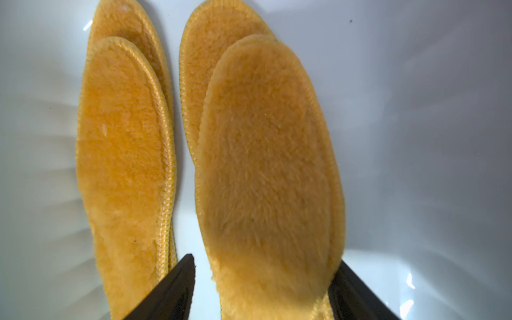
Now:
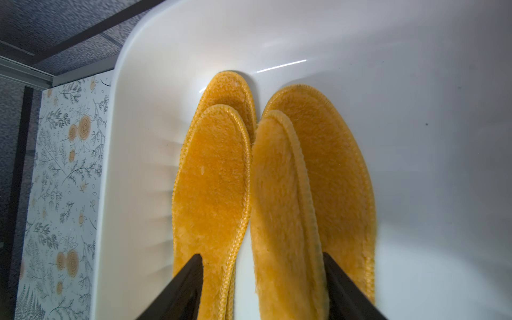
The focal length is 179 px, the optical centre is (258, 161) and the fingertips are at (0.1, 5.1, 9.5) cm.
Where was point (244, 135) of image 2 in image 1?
[149, 74]
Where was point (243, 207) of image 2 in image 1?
[165, 166]
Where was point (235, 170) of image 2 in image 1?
[146, 122]
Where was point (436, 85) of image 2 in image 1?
out of view
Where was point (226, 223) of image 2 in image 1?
[147, 189]
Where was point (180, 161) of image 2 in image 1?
[76, 126]
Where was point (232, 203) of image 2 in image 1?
[150, 163]
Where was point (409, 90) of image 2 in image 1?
out of view
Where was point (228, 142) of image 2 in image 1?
[130, 87]
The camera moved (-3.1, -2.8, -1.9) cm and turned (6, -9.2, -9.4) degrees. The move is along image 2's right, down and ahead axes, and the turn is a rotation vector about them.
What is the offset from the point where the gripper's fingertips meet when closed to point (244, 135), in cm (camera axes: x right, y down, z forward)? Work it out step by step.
Same point in image 1: (149, 74)
Lens distortion: small
With the camera's turn undone = (149, 74) rotated by (-6, 9.2, 9.4) degrees = (201, 89)
Parallax in y = 89 − 135 = -46 px
Pixels from centre = 89 − 161 = -72 px
Depth = (focal length × move down − pixels from centre × move ahead) / parallax = (179 × (-2.8) − (-72) × (-1.9)) / (-46) = (-501.2 − 136.8) / (-46) = -638 / (-46) = 13.9 cm
Right of the camera = (x − centre x) × depth / focal length = (244 − 258) × 13.9 / 179 = -1.1 cm
Down from the camera = (y − centre y) × depth / focal length = (135 − 161) × 13.9 / 179 = -2.0 cm
From the fingertips = (right, down, depth) − fingertips = (-1.1, -2.0, 13.9) − (0.1, 5.1, 9.5) = (-1.2, -7.1, 4.4) cm
Between the fingers? no
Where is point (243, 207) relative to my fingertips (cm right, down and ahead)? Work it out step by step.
Same point in image 1: (165, 166)
Lens distortion: small
With the camera's turn undone = (165, 166) rotated by (-6, 9.2, 9.4) degrees = (197, 172)
Parallax in x = 197 − 243 = -46 px
Pixels from centre = 197 − 258 = -61 px
Depth = (focal length × move right − pixels from centre × move ahead) / parallax = (179 × (-3.1) − (-61) × (-1.9)) / (-46) = (-554.9 − 115.9) / (-46) = -670.8 / (-46) = 14.6 cm
Right of the camera ≈ -1.2 cm
Down from the camera ≈ 3.5 cm
From the fingertips = (right, down, depth) − fingertips = (-1.2, 3.5, 14.6) − (0.1, 5.1, 9.5) = (-1.3, -1.6, 5.1) cm
Between the fingers? no
